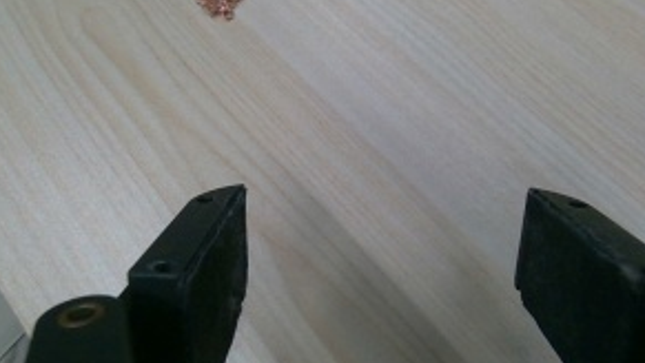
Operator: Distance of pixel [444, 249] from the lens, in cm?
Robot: 12.7 centimetres.
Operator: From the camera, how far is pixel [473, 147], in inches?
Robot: 5.3 inches.
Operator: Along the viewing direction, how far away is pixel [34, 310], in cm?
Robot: 13.7 centimetres.
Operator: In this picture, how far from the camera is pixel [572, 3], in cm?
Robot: 14.3 centimetres.
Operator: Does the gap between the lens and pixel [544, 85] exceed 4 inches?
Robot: Yep.
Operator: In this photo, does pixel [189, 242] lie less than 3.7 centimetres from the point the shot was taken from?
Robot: Nope.
